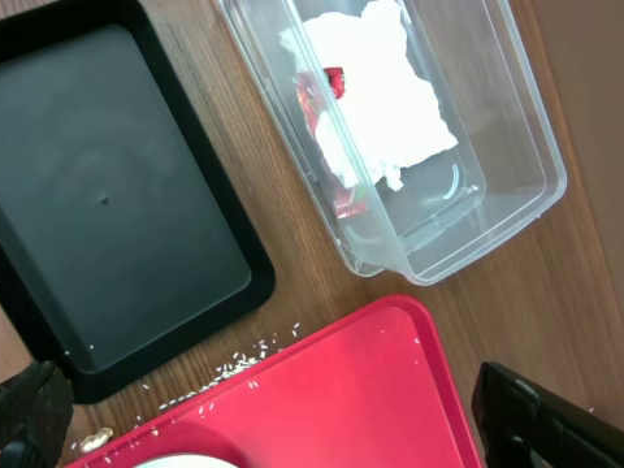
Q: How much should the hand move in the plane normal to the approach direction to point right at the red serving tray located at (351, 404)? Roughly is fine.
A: right: 8 cm, down: 26 cm
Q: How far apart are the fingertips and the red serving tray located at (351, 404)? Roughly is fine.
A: 36 cm
